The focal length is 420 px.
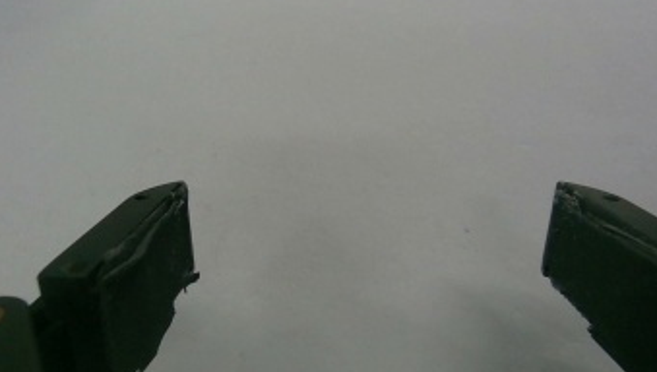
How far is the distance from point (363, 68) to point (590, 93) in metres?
0.10

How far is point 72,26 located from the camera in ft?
0.71

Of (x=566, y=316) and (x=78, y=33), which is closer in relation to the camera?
(x=566, y=316)

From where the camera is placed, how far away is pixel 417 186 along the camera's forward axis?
148mm

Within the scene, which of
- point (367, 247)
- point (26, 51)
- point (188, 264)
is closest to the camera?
point (188, 264)

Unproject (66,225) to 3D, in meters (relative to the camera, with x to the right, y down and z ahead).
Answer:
(-0.089, 0.014, 0.144)

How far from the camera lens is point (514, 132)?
0.16 m

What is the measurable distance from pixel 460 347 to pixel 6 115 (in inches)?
7.83

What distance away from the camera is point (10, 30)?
218mm

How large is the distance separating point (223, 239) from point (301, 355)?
4.6 centimetres

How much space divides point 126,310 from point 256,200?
3.24 inches

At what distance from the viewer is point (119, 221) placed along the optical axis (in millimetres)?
74

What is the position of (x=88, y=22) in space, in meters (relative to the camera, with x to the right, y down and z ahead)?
(-0.127, -0.087, 0.220)

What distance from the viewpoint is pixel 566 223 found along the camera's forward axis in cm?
8.6

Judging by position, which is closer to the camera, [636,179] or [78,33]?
[636,179]

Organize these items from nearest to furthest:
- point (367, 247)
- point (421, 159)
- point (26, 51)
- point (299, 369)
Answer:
point (299, 369), point (367, 247), point (421, 159), point (26, 51)

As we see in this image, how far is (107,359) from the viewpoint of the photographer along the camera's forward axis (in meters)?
0.06

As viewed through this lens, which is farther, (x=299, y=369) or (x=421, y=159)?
(x=421, y=159)

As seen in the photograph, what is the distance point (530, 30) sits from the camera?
19.8 centimetres

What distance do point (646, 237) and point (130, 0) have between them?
0.837 feet

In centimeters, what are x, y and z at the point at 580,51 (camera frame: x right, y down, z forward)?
(11.4, -6.1, 18.8)

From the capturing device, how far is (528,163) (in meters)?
0.15

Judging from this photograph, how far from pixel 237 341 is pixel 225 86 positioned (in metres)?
0.11
